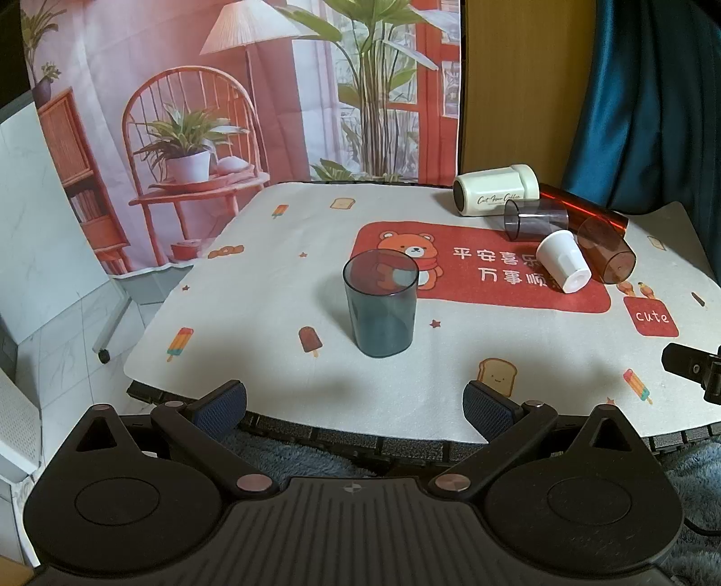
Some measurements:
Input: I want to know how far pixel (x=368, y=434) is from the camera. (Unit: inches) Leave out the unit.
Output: 11.2
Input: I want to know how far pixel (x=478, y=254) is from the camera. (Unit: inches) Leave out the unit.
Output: 18.1
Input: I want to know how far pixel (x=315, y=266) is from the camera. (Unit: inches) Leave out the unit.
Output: 18.1
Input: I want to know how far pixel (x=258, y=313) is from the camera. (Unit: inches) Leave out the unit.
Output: 15.8
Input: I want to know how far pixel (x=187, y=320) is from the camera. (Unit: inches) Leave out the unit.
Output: 15.6
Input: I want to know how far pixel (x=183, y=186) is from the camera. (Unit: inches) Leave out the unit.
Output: 32.1
